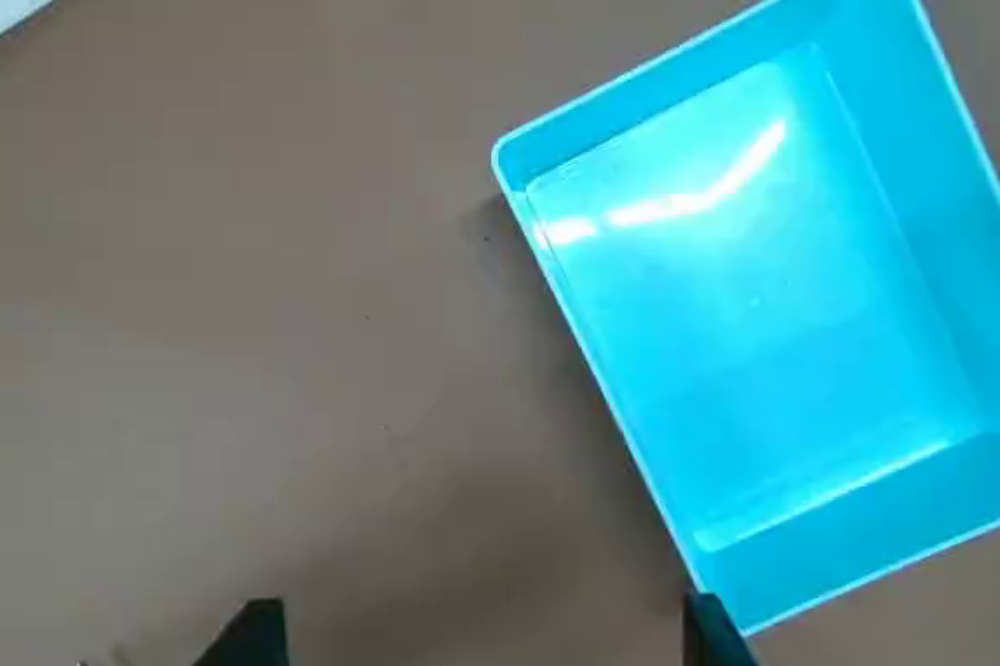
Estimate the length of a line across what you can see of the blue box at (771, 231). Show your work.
Actual size ~ 31.9 cm
Opposite edges: (687, 41), (917, 559)
Apparent size = sqrt((917 - 687)**2 + (559 - 41)**2) = 567 px
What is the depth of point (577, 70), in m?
0.464
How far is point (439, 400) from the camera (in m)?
0.493
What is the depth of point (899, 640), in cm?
48.7
